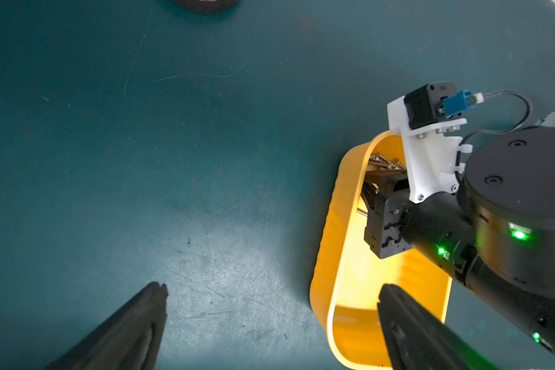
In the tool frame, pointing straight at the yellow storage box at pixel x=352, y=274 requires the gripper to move down.
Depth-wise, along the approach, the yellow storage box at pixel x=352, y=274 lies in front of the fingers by 5.7 in.
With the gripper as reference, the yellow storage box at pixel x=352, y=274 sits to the right.
